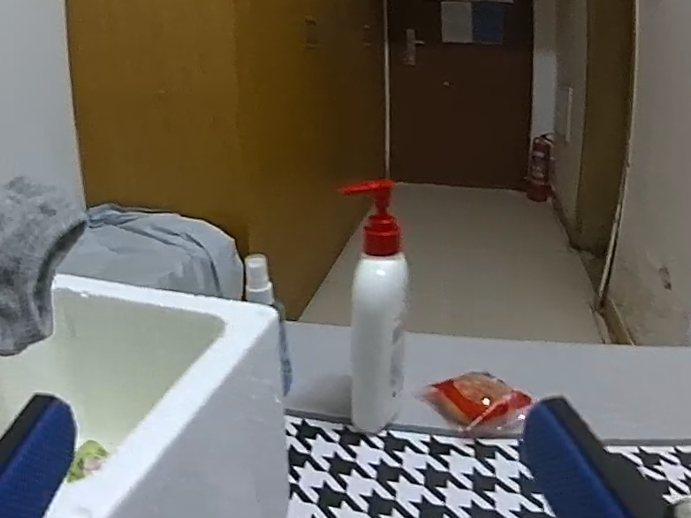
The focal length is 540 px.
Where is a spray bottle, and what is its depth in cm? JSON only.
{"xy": [383, 274], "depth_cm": 38.6}
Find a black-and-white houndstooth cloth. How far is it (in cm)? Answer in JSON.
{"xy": [421, 490], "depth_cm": 35.8}
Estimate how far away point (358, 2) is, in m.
2.815
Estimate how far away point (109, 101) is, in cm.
157.2
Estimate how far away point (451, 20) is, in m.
3.475
